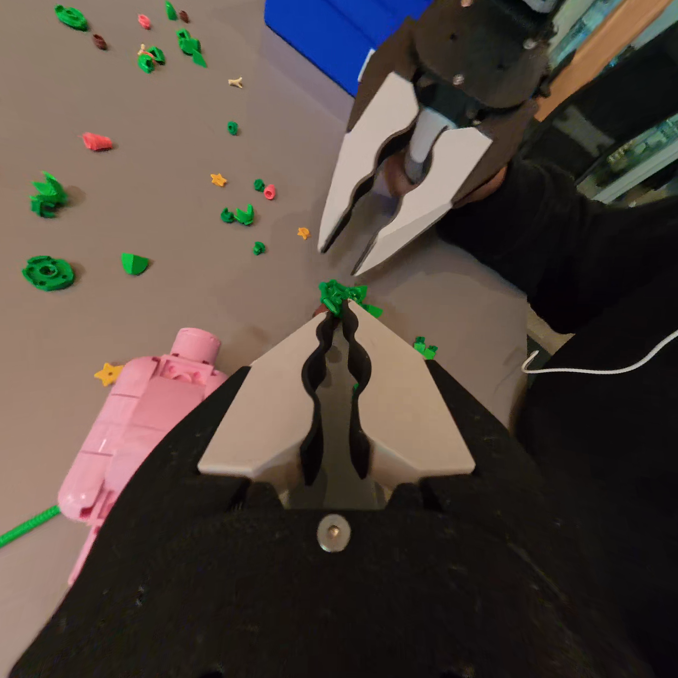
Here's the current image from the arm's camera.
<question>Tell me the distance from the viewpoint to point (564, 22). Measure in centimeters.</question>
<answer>approx. 357.5 cm</answer>
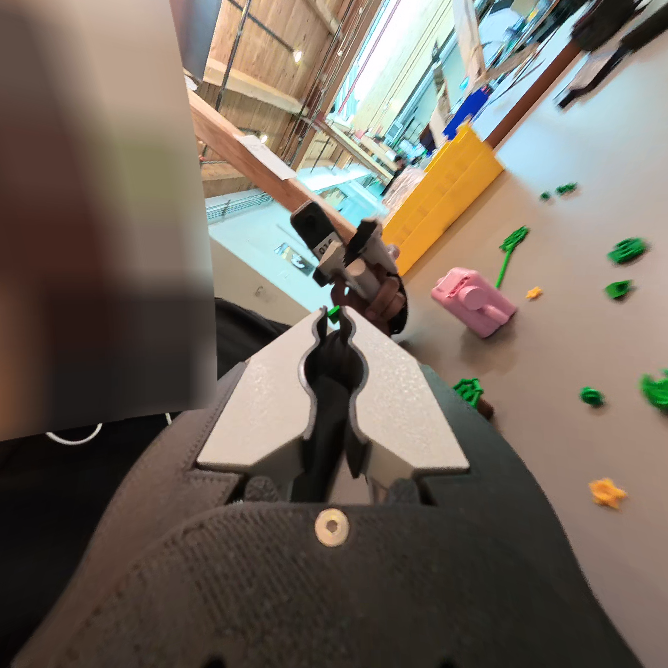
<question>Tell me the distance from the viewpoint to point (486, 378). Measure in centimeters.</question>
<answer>approx. 19.9 cm</answer>
